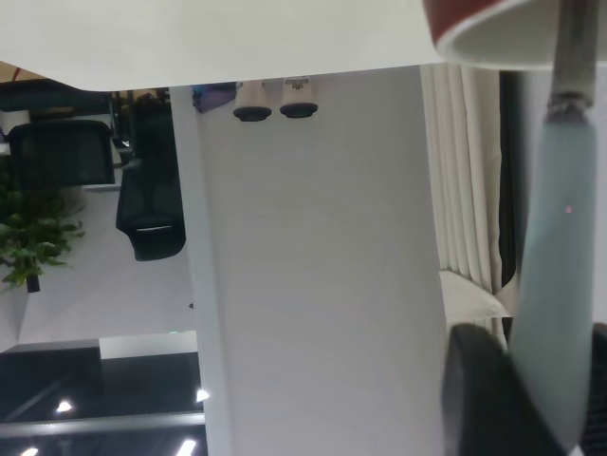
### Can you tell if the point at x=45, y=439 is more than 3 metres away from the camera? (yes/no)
yes

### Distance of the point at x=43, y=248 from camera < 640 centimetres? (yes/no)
yes

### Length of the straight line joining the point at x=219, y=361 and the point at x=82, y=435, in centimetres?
362.2 centimetres

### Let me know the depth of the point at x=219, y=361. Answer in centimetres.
149.2 centimetres

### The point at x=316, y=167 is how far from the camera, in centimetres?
139.6 centimetres

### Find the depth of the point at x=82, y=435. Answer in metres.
4.537 metres

